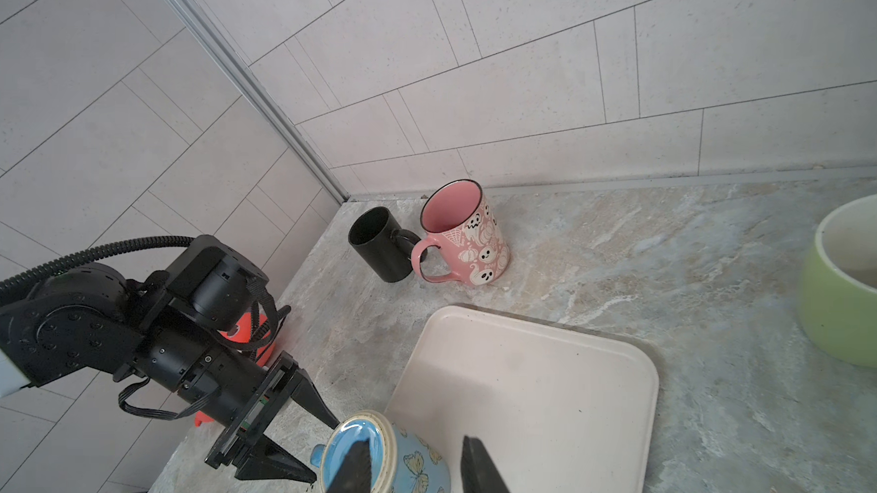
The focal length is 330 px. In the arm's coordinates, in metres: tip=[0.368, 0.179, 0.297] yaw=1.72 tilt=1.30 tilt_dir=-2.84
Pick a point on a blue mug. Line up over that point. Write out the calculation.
Blue mug: at (410, 489)
Spot straight below the gripper: below the picture
Gap right in the picture ≈ -0.119 m
Gap up in the picture ≈ 0.047 m
Picture right, in the arm's axes = (cos(yaw), sin(yaw)) = (cos(1.72), sin(1.72)) = (-0.149, 0.989)
Picture up, in the arm's axes = (-sin(yaw), cos(yaw)) = (-0.989, -0.149)
Move = gap right · picture right + gap up · picture up = -0.119 · (-0.149, 0.989) + 0.047 · (-0.989, -0.149) = (-0.029, -0.125) m
Target = tip + move = (0.368, 0.179) + (-0.029, -0.125) = (0.339, 0.054) m
Distance to move = √((-0.029)² + (-0.125)²) = 0.128 m
Lined up to begin with (within 0.02 m)? 0.128 ≥ 0.02, so no
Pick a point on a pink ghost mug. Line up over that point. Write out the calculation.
Pink ghost mug: at (466, 236)
Spot straight below the gripper: below the picture
Gap right in the picture ≈ -0.028 m
Gap up in the picture ≈ 0.284 m
Picture right, in the arm's axes = (cos(yaw), sin(yaw)) = (cos(1.72), sin(1.72)) = (-0.149, 0.989)
Picture up, in the arm's axes = (-sin(yaw), cos(yaw)) = (-0.989, -0.149)
Move = gap right · picture right + gap up · picture up = -0.028 · (-0.149, 0.989) + 0.284 · (-0.989, -0.149) = (-0.277, -0.070) m
Target = tip + move = (0.368, 0.179) + (-0.277, -0.070) = (0.091, 0.109) m
Distance to move = √((-0.277)² + (-0.070)²) = 0.286 m
Lined up to begin with (within 0.02 m)? 0.286 ≥ 0.02, so no
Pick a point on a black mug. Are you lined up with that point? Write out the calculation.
Black mug: at (380, 240)
Spot straight below the gripper: below the picture
Gap right in the picture ≈ -0.168 m
Gap up in the picture ≈ 0.363 m
Picture right, in the arm's axes = (cos(yaw), sin(yaw)) = (cos(1.72), sin(1.72)) = (-0.149, 0.989)
Picture up, in the arm's axes = (-sin(yaw), cos(yaw)) = (-0.989, -0.149)
Move = gap right · picture right + gap up · picture up = -0.168 · (-0.149, 0.989) + 0.363 · (-0.989, -0.149) = (-0.334, -0.220) m
Target = tip + move = (0.368, 0.179) + (-0.334, -0.220) = (0.034, -0.041) m
Distance to move = √((-0.334)² + (-0.220)²) = 0.400 m
Lined up (within 0.02 m)? 0.400 ≥ 0.02, so no
